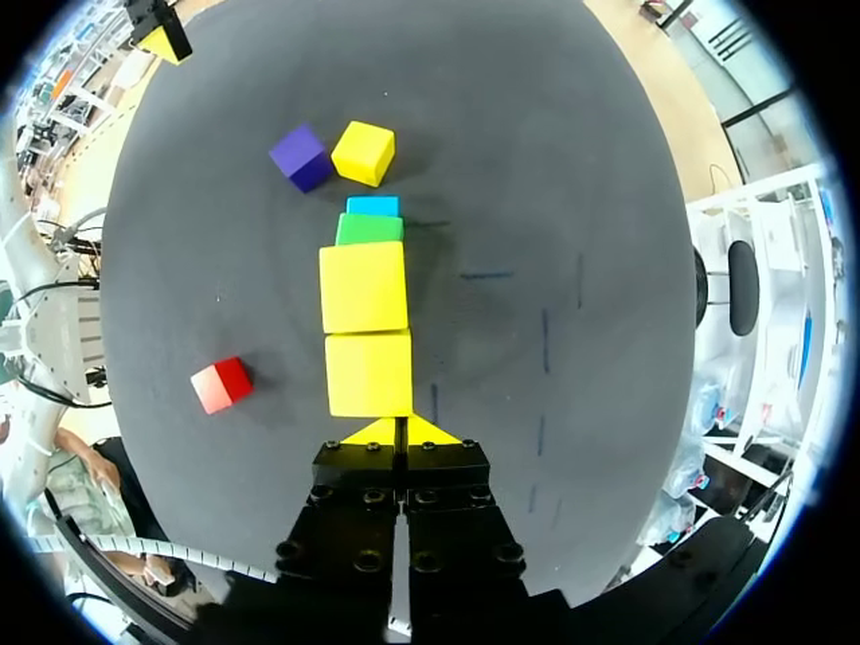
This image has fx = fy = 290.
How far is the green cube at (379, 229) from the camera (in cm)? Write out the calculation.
Real size ≈ 2.9 cm
Edge pixels: (337, 229), (402, 229)
Apparent size = 402 − 337 = 65 px
Distance = focal length × real size ÷ apparent size = 290 × 2.9 ÷ 65 = 12.9 cm
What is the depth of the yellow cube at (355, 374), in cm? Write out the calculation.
Real size ≈ 2.9 cm
Edge pixels: (326, 376), (410, 373)
Apparent size = √((410 − 326)² + (376 − 373)²) = 84 px
Distance = focal length × real size ÷ apparent size = 290 × 2.9 ÷ 84 = 10.0 cm
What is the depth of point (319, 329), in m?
0.183
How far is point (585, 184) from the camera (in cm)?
18.1
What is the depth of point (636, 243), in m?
0.183
